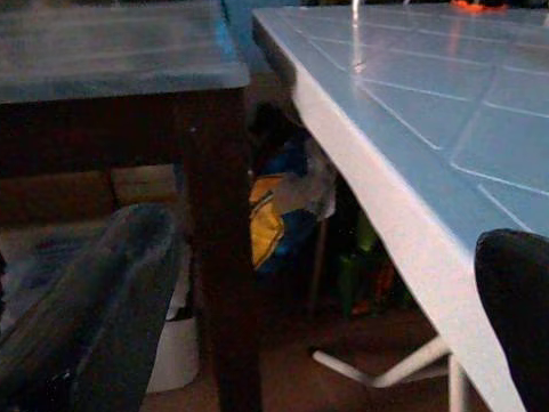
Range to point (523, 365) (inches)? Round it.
The camera is 3 inches from point (523, 365).
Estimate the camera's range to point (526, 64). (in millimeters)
384 millimeters or so.
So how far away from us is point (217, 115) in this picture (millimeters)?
It's about 408 millimeters away.
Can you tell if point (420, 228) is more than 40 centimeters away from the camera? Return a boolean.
False
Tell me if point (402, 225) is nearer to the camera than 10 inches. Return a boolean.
True
